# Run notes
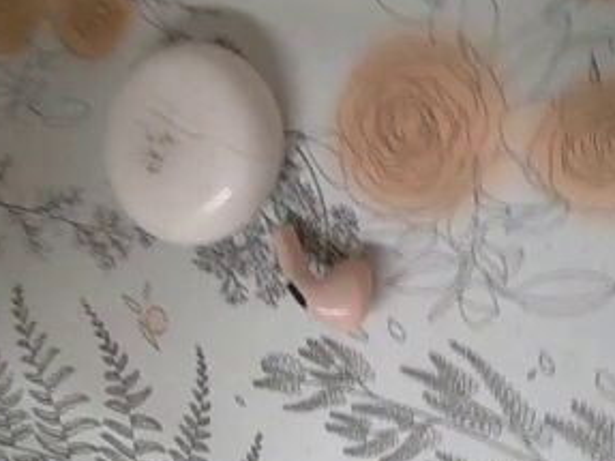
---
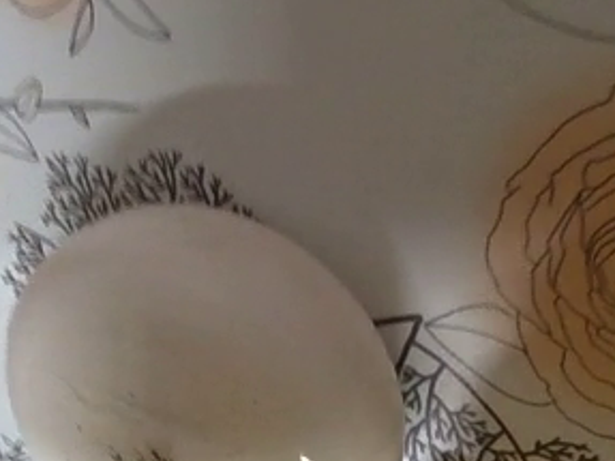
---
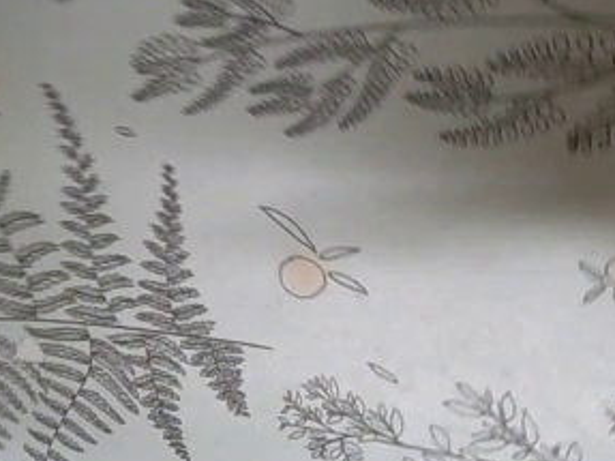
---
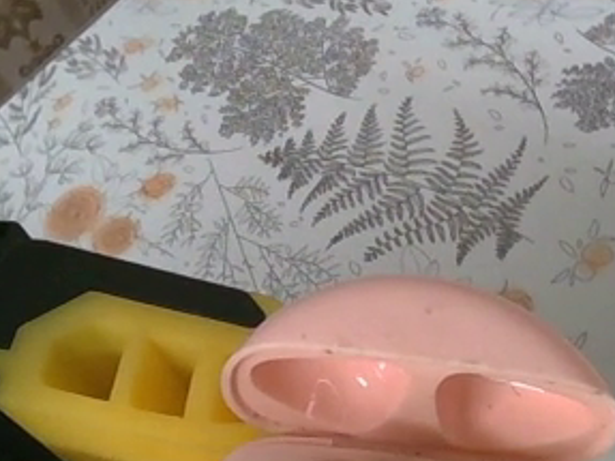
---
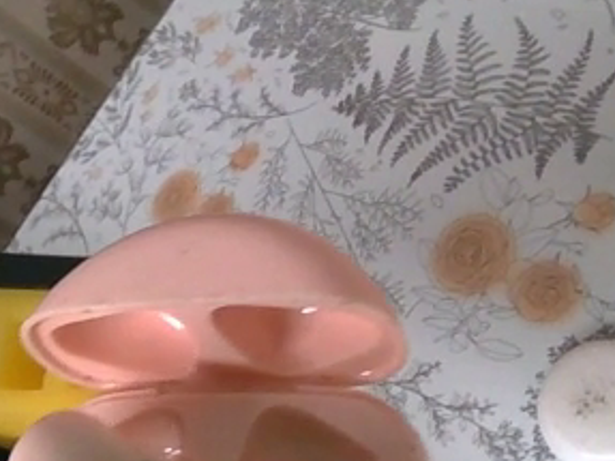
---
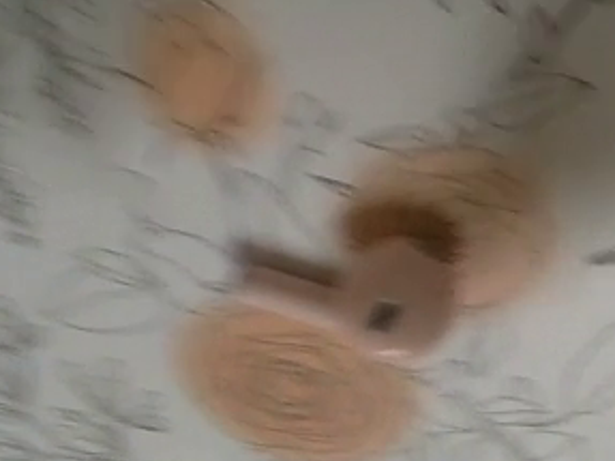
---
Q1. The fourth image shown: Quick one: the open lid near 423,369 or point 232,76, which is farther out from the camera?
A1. Point 232,76, I'd say.

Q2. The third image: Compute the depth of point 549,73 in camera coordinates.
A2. It's 4.7 in away.

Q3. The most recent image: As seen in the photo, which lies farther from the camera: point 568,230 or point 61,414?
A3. Point 61,414 is the more distant one.

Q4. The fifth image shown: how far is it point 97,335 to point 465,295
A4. approx 11.2 in

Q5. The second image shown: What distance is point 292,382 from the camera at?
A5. 3.3 in.

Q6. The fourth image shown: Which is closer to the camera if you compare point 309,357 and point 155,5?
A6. The nearer one is point 309,357.

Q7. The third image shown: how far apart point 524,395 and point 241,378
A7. That's roughly 2.0 in.

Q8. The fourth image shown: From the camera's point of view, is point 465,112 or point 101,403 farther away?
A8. I think point 465,112.

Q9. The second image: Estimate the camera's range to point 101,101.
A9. It's roughly 3.9 in from the lens.

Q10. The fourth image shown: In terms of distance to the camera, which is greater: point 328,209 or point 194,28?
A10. That's point 194,28.

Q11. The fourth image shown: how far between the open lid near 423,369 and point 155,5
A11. It's about 21.7 in.

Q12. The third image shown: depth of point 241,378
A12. The camera is 6.2 in from point 241,378.

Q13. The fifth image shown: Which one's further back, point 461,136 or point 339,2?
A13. That's point 339,2.

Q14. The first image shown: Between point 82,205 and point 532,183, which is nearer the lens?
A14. I'd say point 532,183.

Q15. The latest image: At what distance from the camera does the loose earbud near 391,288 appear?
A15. Maybe 4.2 in.

